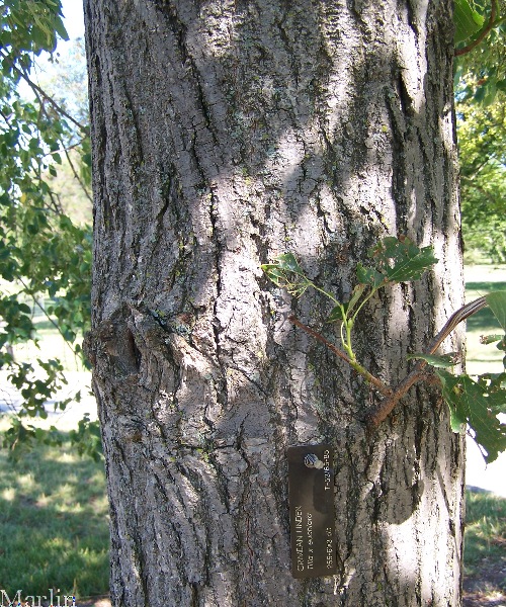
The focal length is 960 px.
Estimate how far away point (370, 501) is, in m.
0.670
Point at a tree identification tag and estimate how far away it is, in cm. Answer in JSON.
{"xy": [312, 511], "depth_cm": 65.7}
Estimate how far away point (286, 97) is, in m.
0.657
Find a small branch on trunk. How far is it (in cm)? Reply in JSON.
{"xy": [421, 364], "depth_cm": 64.5}
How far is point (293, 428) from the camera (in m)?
0.656
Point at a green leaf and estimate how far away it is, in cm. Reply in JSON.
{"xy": [402, 259], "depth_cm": 63.9}
